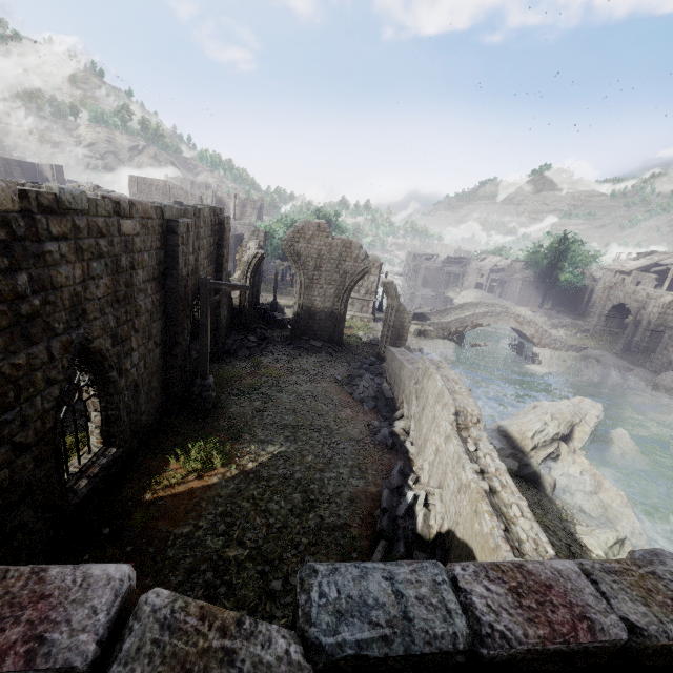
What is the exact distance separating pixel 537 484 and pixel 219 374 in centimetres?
1387

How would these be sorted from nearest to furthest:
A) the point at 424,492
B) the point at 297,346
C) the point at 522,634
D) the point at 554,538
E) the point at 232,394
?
1. the point at 522,634
2. the point at 424,492
3. the point at 554,538
4. the point at 232,394
5. the point at 297,346

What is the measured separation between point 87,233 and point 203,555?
21.9ft

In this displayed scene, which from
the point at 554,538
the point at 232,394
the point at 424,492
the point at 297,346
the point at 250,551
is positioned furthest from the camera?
the point at 297,346

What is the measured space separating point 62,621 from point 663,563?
2.22 metres

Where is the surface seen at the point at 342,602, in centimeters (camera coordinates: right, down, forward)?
(2, 88, 111)

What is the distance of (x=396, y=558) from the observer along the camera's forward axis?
6.86m

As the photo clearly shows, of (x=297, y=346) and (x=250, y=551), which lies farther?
(x=297, y=346)

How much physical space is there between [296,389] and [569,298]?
65.3 metres

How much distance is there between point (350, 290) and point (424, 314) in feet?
64.2

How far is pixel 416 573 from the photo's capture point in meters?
1.23

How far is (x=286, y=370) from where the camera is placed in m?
17.0

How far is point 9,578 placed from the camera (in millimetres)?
1038

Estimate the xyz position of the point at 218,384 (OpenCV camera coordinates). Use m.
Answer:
(-4.97, 2.01, 14.12)

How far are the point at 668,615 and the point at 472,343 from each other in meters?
41.3

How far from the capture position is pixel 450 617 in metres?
1.10

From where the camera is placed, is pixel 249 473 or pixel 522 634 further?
pixel 249 473

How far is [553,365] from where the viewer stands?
34.1 metres

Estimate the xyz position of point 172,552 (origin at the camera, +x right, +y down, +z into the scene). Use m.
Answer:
(-3.25, 4.29, 6.69)

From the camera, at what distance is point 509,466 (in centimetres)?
1291

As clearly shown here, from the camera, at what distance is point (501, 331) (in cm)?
4994

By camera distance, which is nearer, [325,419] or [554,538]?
[554,538]

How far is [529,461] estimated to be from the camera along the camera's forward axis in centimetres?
1321
